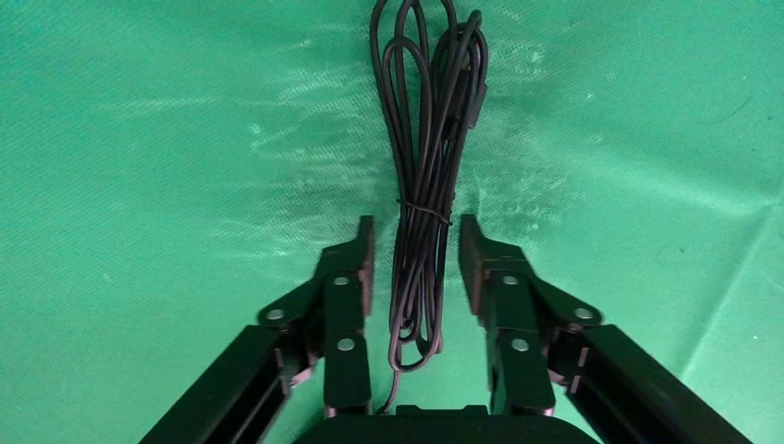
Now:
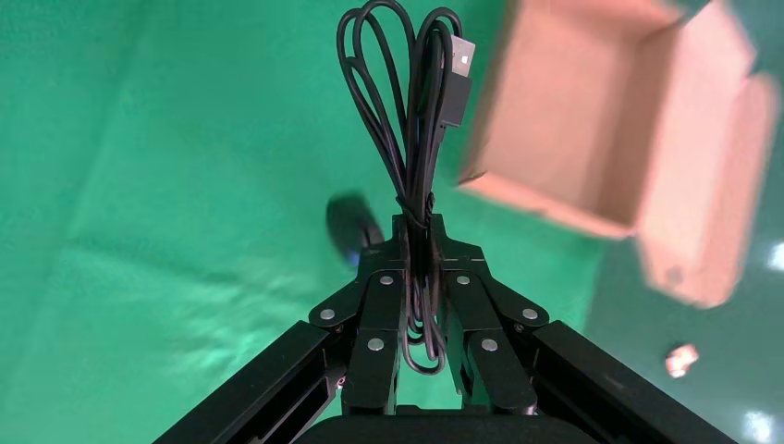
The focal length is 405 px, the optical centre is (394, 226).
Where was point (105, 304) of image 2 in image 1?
[105, 106]
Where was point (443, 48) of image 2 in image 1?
moved
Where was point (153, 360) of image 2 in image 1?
[231, 224]
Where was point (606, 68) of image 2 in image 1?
out of view
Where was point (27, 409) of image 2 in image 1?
[24, 317]
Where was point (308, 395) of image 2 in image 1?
on the gripper
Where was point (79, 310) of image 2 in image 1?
[53, 120]
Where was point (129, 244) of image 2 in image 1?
out of view
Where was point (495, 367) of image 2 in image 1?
on the gripper
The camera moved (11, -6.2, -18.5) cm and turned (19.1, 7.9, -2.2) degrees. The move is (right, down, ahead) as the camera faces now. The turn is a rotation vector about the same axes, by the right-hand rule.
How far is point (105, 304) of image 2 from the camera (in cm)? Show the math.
Match in image 1: (105, 106)
Lens distortion: small
Without the rotation = (105, 106) rotated by (-19.1, -7.9, 2.2) degrees = (31, 226)
Parallax in y = 226 - 304 = -78 px
Pixels from centre = 226 - 226 = 0 px
Depth = (focal length × move down - pixels from centre × move ahead) / parallax = (405 × (-6.2) - 0 × (-18.5)) / (-78) = (-2511 - 0) / (-78) = -2511 / (-78) = 32.2 cm
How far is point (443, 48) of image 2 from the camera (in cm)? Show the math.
Match in image 1: it moved, so can't triangulate
Estimated depth ≈ 13.1 cm
